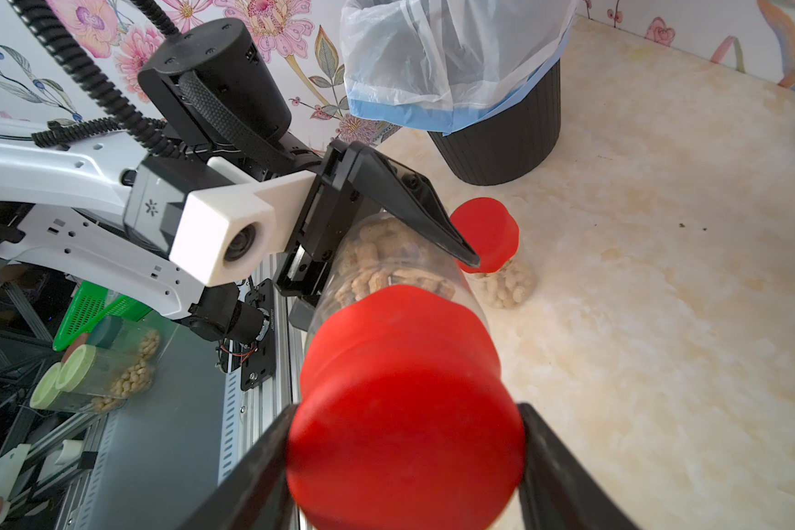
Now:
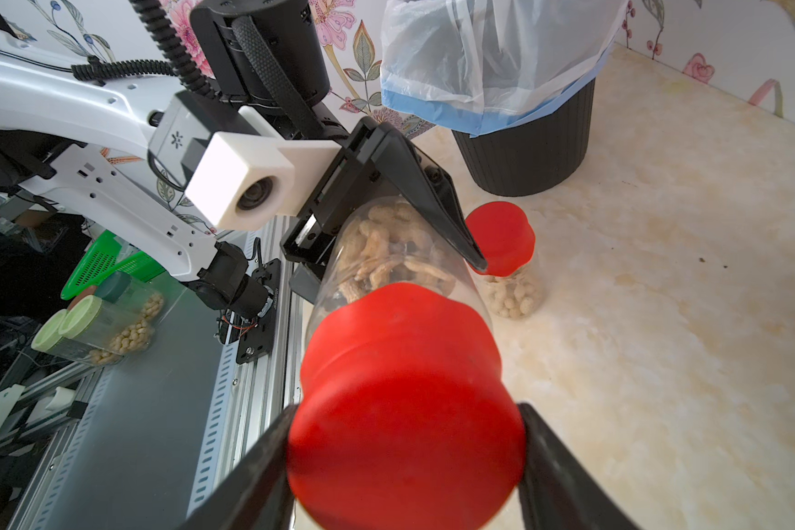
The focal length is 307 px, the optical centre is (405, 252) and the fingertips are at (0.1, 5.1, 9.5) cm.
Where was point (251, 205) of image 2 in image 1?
[238, 254]
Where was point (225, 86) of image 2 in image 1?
[188, 137]
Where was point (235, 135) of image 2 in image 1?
[209, 191]
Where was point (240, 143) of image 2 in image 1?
[215, 197]
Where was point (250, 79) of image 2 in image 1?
[209, 129]
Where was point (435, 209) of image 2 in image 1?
[419, 216]
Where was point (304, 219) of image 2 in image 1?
[293, 253]
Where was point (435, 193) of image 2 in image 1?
[417, 200]
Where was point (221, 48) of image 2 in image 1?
[175, 103]
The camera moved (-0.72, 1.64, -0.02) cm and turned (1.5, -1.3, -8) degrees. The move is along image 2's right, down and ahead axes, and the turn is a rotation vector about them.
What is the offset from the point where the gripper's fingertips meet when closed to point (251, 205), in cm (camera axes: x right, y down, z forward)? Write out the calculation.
Same point in image 1: (238, 254)
Lens distortion: small, but non-square pixels can throw off triangulation
Depth by eye ~ 12.5 cm
Right of the camera = (x - centre x) * depth / focal length = (251 - 405) * 12.5 / 307 = -6.3 cm
Down from the camera = (y - centre y) * depth / focal length = (205 - 252) * 12.5 / 307 = -1.9 cm
From the fingertips = (right, down, depth) - fingertips = (-6.3, -1.9, 12.5) - (0.1, 5.1, 9.5) = (-6.4, -7.0, 3.0) cm
Between the fingers? no
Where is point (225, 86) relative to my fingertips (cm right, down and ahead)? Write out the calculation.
Same point in image 1: (188, 137)
Lens distortion: small, but non-square pixels can throw off triangulation
Depth by eye ~ 18.4 cm
Right of the camera ~ -10.8 cm
Down from the camera ~ -9.3 cm
From the fingertips = (right, down, depth) - fingertips = (-10.8, -9.3, 18.4) - (0.1, 5.1, 9.5) = (-10.9, -14.4, 8.9) cm
Between the fingers? no
